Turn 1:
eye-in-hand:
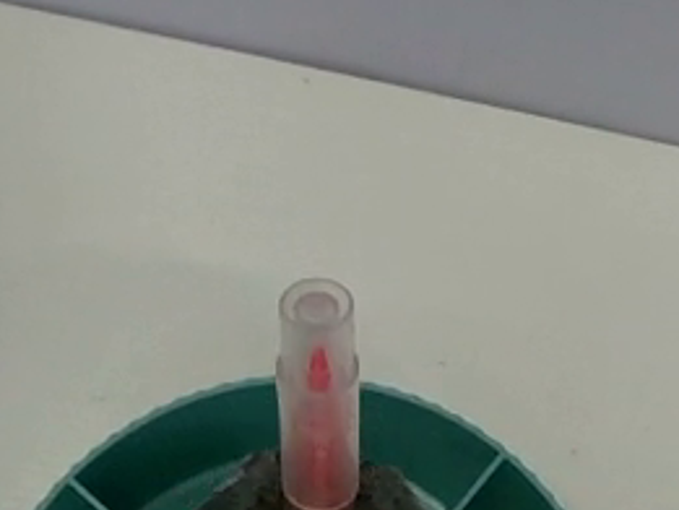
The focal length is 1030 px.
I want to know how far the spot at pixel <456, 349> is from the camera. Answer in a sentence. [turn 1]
The depth of the spot at pixel <456, 349> is 0.355 meters.
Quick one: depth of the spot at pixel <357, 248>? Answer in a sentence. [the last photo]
The spot at pixel <357, 248> appears at a camera distance of 0.369 meters.
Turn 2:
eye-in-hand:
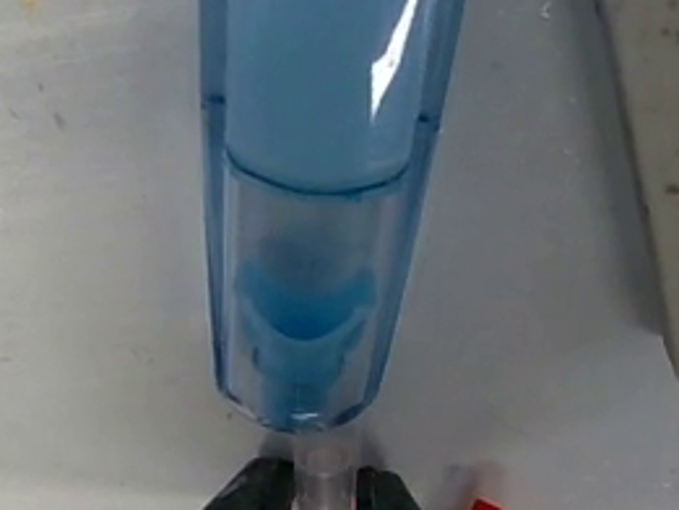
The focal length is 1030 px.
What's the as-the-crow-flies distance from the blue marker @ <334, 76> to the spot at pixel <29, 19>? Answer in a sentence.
The direct distance between the blue marker @ <334, 76> and the spot at pixel <29, 19> works out to 0.034 meters.
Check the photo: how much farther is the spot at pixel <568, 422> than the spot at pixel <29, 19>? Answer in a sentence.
Seen from the camera, the spot at pixel <568, 422> lies further off than the spot at pixel <29, 19> by about 0.030 meters.
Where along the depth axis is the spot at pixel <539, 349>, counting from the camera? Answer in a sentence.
The spot at pixel <539, 349> is at a depth of 0.135 meters.
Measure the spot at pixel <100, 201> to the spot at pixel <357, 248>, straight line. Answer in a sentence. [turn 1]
A straight line from the spot at pixel <100, 201> to the spot at pixel <357, 248> would be 0.093 meters long.
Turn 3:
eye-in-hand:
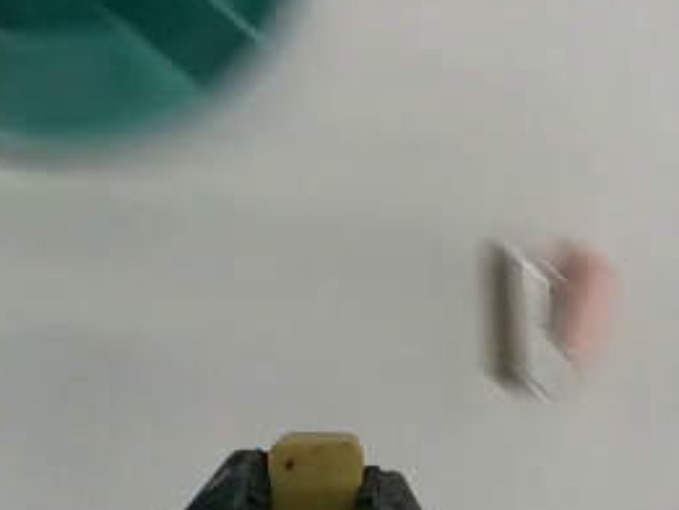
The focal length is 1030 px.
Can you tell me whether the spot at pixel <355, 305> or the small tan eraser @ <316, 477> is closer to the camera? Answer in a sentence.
In this photo, of the spot at pixel <355, 305> and the small tan eraser @ <316, 477>, the one closer to the camera is the small tan eraser @ <316, 477>.
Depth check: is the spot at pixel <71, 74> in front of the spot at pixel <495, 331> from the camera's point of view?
Yes
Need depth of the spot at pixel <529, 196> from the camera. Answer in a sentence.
Measured from the camera, the spot at pixel <529, 196> is 0.450 meters away.
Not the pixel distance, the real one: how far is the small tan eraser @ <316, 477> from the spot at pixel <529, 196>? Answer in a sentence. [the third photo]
The real-world distance between the small tan eraser @ <316, 477> and the spot at pixel <529, 196> is approximately 0.335 meters.
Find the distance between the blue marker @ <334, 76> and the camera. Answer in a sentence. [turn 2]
The distance from the camera to the blue marker @ <334, 76> is 0.104 meters.
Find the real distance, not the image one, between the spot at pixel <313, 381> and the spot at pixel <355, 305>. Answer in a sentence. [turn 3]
Taking depth into account, the spot at pixel <313, 381> and the spot at pixel <355, 305> are 0.035 meters apart.
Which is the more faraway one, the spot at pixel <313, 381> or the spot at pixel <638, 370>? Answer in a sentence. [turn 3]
Ranking the spot at pixel <313, 381> and the spot at pixel <638, 370> by depth, the farther comes out as the spot at pixel <638, 370>.
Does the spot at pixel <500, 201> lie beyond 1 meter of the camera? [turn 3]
No
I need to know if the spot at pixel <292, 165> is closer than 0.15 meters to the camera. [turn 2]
Yes
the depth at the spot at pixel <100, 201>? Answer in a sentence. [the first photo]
The spot at pixel <100, 201> lies at roughly 0.371 meters from the camera.
